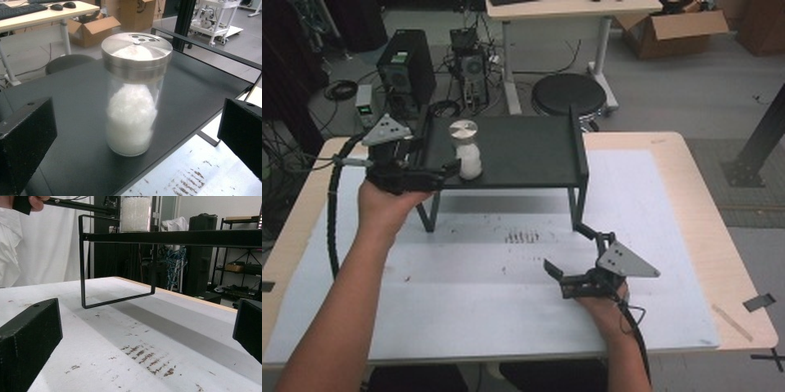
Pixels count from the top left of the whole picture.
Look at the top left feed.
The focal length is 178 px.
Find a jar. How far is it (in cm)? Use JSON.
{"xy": [136, 92], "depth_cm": 12.0}
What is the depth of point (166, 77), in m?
0.277
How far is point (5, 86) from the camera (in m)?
1.545
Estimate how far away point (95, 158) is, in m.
0.164
